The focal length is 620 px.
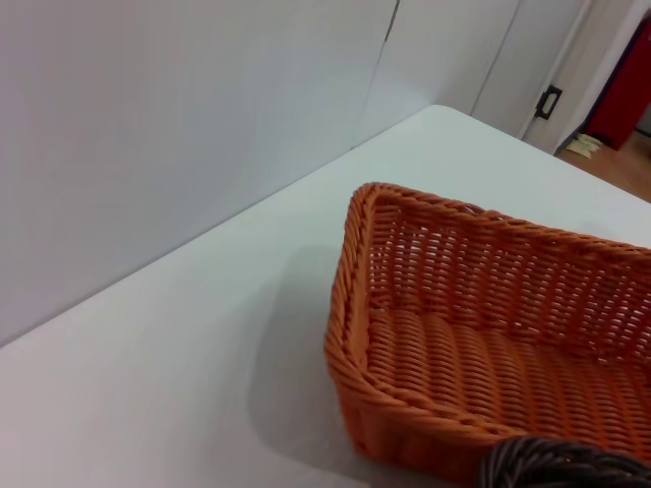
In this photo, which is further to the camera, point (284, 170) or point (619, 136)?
point (619, 136)

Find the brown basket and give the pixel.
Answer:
(549, 471)

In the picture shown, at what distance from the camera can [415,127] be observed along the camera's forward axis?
751mm

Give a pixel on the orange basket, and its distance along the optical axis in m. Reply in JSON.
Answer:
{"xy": [458, 337], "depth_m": 0.450}

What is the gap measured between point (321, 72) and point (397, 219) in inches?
5.72

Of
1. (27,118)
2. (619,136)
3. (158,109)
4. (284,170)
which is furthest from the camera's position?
(619,136)

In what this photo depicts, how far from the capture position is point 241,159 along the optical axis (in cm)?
47.3

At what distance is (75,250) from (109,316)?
0.061 meters

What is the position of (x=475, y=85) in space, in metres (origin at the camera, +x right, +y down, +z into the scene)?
(0.231, -0.237, 0.917)

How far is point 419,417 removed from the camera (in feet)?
0.952

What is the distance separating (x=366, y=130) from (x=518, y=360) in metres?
0.306

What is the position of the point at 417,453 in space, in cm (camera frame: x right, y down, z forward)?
(5.1, 10.8, 32.4)

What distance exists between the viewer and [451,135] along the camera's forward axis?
0.756m

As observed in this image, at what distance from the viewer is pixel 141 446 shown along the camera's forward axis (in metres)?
0.347

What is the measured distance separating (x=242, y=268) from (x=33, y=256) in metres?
0.168

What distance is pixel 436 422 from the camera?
0.290m

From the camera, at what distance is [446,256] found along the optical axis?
0.450 meters

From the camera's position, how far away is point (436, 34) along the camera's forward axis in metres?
0.673

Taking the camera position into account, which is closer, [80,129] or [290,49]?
[80,129]
